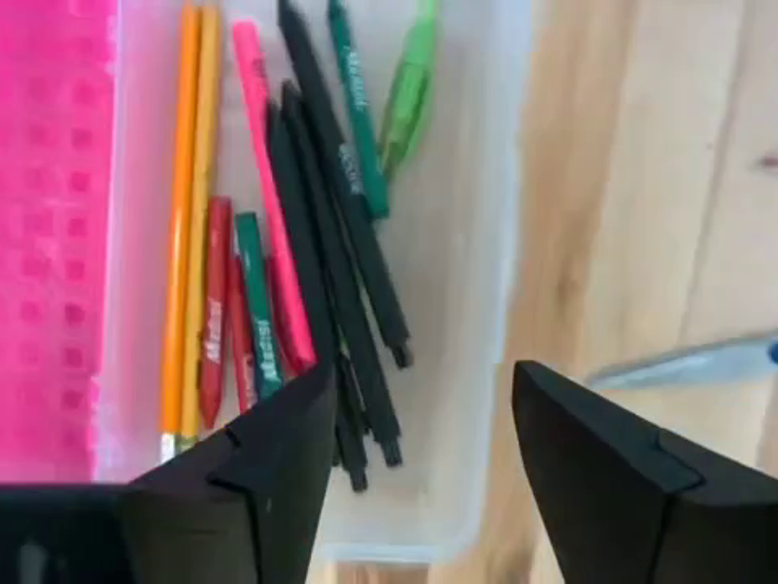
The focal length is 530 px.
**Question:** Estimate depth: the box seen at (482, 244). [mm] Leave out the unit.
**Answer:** 209

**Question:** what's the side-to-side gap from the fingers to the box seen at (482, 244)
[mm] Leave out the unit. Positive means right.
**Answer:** +30

